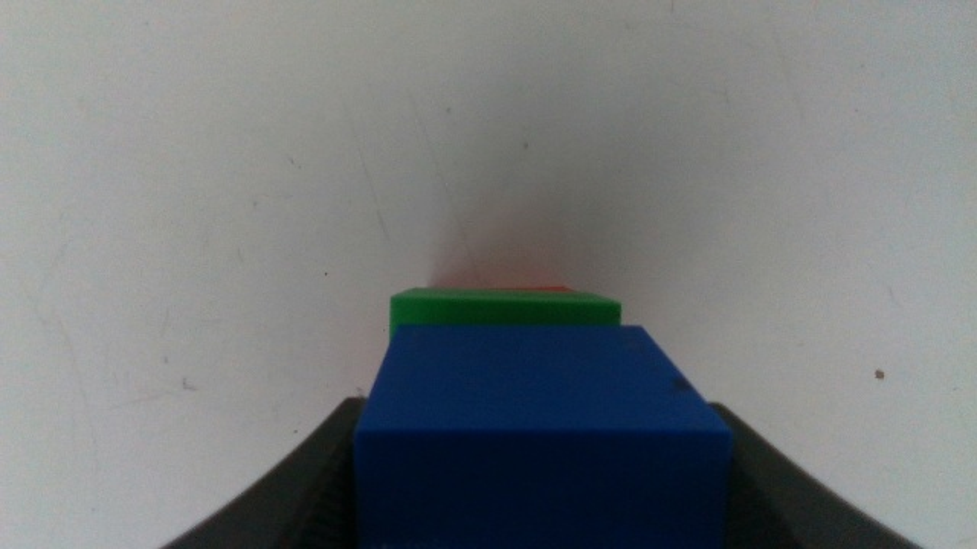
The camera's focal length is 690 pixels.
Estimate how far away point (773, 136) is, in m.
0.26
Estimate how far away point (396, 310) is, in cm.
19.3
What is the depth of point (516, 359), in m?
0.15
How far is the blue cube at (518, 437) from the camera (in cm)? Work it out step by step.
Actual size ≈ 5.5 cm
Endpoints: (354, 437), (730, 437)
Apparent size = 730 - 354 = 376 px
Depth = focal length × actual size / apparent size = 690 × 5.5 / 376 = 10.1 cm
